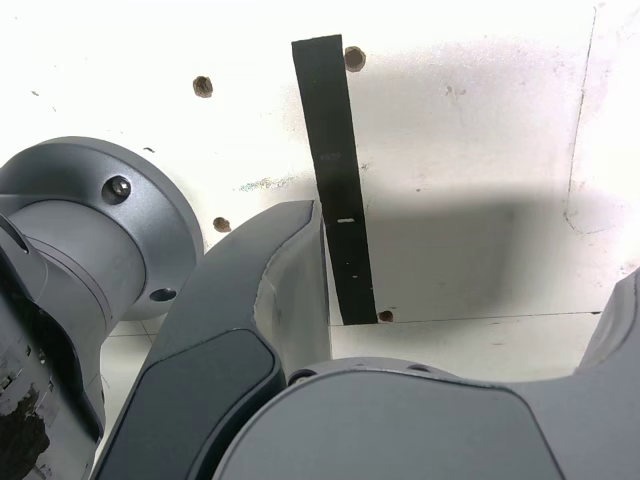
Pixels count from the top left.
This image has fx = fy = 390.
**What's the narrow black strip at pixel 337,180's width? Answer in millimeters. Digits only.**
19

**What's the distance to the narrow black strip at pixel 337,180 from the camera position? Answer in millimeters. Digits only.**
182

